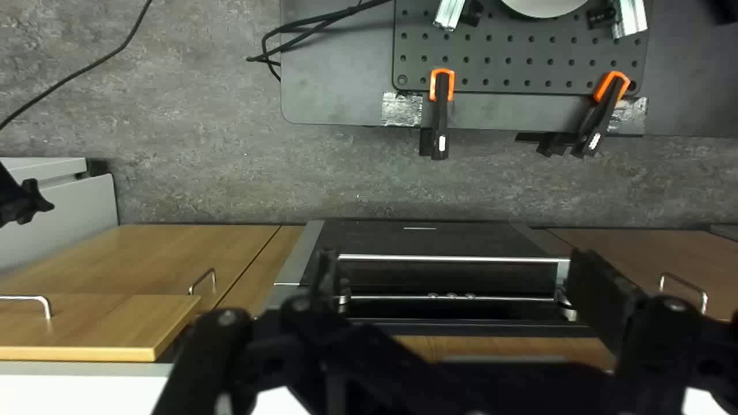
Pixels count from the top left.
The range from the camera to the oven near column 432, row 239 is 91.4 centimetres.
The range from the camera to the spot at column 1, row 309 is 60.6 centimetres.
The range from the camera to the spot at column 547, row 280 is 75.4 centimetres.
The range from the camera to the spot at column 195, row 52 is 124.9 centimetres.
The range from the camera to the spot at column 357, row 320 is 60.5 centimetres.
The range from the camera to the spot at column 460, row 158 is 129.9 centimetres.
